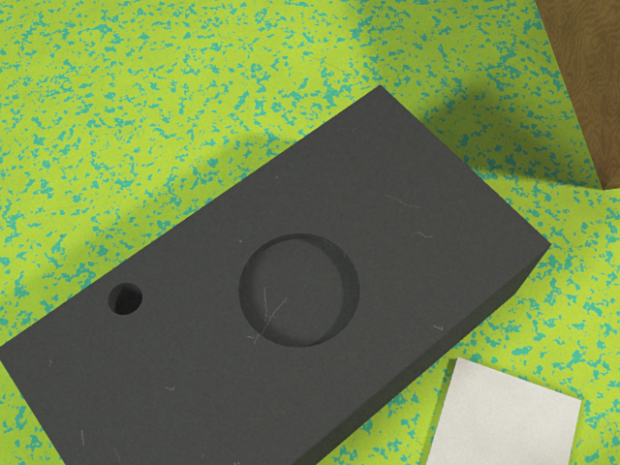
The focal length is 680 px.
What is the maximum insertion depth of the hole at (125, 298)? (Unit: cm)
Approximately 1.7 centimeters.

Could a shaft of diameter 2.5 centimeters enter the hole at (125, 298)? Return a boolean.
False

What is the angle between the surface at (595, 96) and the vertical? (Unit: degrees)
Approximately 0°.

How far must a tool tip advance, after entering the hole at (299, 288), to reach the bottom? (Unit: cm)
Approximately 0.5 centimeters.

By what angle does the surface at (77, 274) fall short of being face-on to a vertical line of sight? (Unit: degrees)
Approximately 0°.

